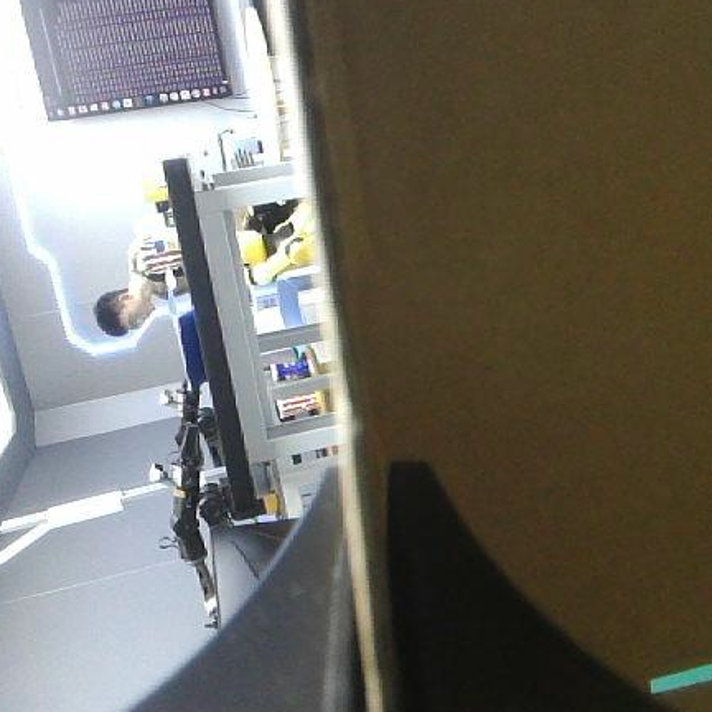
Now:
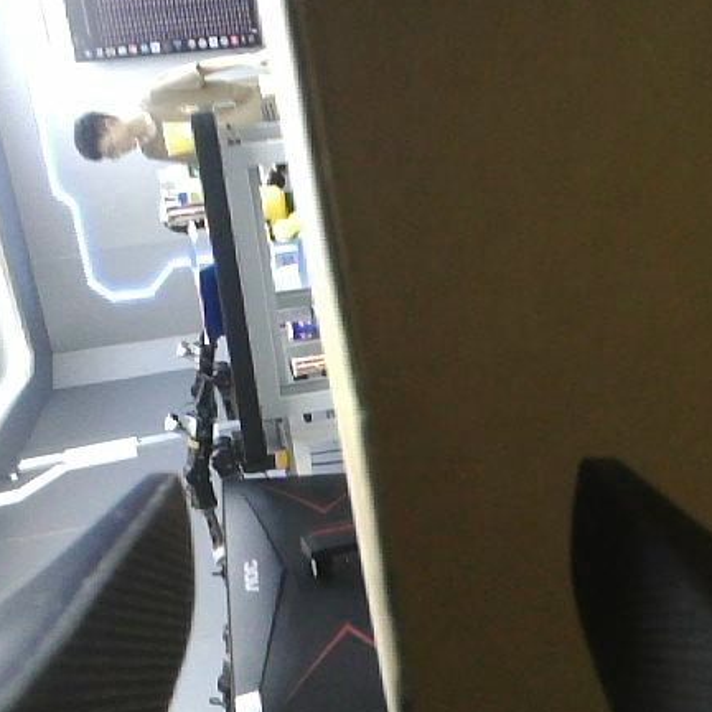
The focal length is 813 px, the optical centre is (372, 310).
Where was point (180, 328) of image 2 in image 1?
[163, 378]
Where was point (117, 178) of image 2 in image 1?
[93, 232]
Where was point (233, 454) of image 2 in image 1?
[220, 501]
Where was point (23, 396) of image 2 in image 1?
[5, 456]
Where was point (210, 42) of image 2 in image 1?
[181, 94]
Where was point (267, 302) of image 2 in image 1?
[249, 345]
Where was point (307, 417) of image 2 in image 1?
[296, 459]
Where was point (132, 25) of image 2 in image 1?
[103, 83]
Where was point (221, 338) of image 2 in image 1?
[204, 384]
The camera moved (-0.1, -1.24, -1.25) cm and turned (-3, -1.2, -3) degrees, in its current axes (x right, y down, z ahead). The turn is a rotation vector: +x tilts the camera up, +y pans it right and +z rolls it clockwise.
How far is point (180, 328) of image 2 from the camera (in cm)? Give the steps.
Same point in image 1: (163, 378)
Lens distortion: small
With the camera's turn undone = (163, 378) rotated by (3, 1.2, 3) degrees = (179, 325)
Shift in y = 325 − 328 = -3 px, too small to triangulate
Depth by eye ≈ 526.9 cm
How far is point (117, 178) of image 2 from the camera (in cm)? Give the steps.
Same point in image 1: (93, 232)
Lens distortion: small
With the camera's turn undone = (93, 232) rotated by (3, 1.2, 3) degrees = (116, 175)
Shift in y = 175 − 178 = -3 px, too small to triangulate
Depth by eye ≈ 488.1 cm
